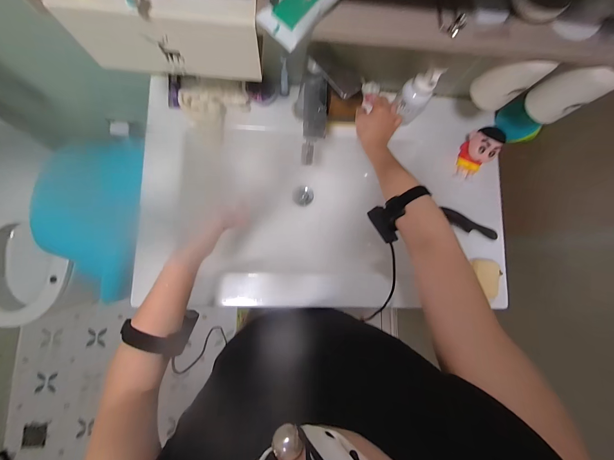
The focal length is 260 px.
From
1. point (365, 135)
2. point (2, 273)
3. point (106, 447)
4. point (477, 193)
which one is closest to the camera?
point (106, 447)

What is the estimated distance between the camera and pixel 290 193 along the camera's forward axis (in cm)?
70.7

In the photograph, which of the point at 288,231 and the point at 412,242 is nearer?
the point at 412,242

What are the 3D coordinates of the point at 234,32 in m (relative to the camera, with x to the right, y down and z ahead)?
(-0.095, -0.258, 0.345)

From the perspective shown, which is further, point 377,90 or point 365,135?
point 377,90

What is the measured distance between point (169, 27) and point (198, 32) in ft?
0.110

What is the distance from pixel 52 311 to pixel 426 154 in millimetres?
1646

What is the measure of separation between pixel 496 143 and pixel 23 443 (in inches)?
80.65

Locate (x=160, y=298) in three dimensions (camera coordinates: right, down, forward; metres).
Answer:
(-0.207, 0.097, 0.372)

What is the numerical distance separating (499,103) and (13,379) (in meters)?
1.984

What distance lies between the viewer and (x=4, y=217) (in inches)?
36.95

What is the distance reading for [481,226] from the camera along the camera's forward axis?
61.2 centimetres

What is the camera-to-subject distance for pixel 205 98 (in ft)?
1.753

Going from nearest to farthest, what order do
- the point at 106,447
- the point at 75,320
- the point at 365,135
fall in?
the point at 106,447 < the point at 365,135 < the point at 75,320

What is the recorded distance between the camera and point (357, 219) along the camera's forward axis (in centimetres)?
70.1

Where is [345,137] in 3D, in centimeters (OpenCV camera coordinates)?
(9.5, -22.8, 64.9)

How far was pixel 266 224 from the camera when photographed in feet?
2.315

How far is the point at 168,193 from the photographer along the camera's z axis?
577mm

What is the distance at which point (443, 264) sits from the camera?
0.355 metres

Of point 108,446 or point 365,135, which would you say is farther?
point 365,135

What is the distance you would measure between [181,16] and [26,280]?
129.6cm

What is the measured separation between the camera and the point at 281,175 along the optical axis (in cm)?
69.0

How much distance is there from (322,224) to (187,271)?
406 mm
